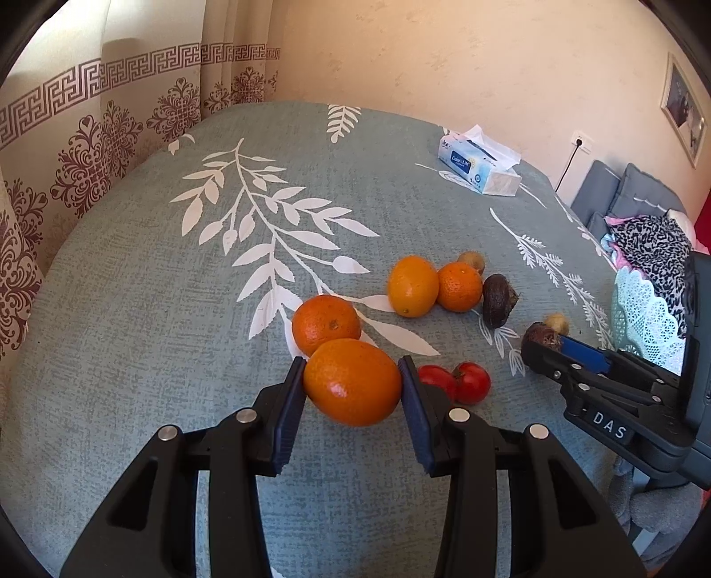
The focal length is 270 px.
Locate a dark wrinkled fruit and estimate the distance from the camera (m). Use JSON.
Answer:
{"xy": [498, 300], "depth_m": 0.181}

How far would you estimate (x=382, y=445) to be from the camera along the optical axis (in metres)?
0.130

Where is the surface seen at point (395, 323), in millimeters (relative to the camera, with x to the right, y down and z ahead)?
(30, 21, 188)

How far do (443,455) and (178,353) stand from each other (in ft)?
0.498

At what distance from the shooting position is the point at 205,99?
1.329 ft

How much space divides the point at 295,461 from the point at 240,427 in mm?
68

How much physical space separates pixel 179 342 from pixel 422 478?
0.536 feet

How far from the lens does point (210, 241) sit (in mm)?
203

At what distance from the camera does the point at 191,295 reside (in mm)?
168

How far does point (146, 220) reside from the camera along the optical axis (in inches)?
7.66

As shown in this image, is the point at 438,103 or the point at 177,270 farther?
the point at 438,103

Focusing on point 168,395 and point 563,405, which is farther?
point 563,405

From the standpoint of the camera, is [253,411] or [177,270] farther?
[177,270]

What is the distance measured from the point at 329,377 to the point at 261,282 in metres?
0.113

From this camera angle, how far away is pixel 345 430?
0.133 metres

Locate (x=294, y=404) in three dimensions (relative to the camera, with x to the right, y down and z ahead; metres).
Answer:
(-0.020, 0.039, 0.089)

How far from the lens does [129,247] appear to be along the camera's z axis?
172 mm

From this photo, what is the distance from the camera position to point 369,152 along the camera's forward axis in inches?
14.33
